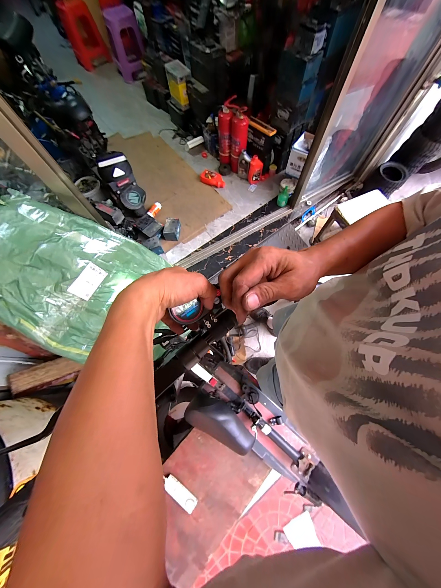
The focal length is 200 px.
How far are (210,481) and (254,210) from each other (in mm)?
1709

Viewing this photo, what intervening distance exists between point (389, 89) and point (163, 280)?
200.7 centimetres

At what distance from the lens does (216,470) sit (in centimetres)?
83.6

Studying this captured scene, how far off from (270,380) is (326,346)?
1.166 ft

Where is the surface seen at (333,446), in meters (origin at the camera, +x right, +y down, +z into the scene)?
(0.122, 0.166, 0.215)

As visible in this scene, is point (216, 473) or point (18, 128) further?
point (216, 473)

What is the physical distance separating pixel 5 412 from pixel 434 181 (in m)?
3.175

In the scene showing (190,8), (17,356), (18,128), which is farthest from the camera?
(190,8)

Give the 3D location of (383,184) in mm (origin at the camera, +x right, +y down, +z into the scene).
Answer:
(1306, -876, 1592)

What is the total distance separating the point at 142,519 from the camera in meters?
0.110

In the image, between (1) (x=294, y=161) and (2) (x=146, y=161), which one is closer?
(1) (x=294, y=161)

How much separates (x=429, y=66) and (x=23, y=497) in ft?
7.631

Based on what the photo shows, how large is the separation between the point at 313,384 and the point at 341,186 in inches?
80.91

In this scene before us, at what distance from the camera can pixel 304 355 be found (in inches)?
12.29

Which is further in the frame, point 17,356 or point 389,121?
point 389,121

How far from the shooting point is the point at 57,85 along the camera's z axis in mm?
1770

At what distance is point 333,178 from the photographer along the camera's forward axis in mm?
1698

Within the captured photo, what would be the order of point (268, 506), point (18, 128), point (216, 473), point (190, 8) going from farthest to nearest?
point (190, 8), point (268, 506), point (216, 473), point (18, 128)

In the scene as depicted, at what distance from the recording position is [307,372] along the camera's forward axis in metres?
0.272

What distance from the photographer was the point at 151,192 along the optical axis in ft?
5.644

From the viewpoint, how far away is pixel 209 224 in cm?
160.9

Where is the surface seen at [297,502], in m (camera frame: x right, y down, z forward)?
(0.419, 1.136, 1.079)

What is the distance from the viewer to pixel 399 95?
1.279m
